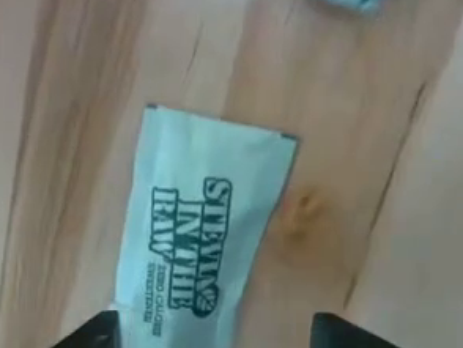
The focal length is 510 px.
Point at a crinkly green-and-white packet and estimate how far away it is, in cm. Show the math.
Position in the image: (214, 162)
Opposite edges: (125, 232), (254, 259)
Span in pixels = √((254 - 125)² + (259 - 232)²) = 132 px
Actual span ≈ 3.1 cm
Distance = focal length · actual span / span in pixels = 510 · 3.1 / 132 = 12.0 cm
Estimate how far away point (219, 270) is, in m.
0.123
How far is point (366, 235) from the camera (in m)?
0.118
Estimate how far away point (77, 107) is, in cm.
11.3
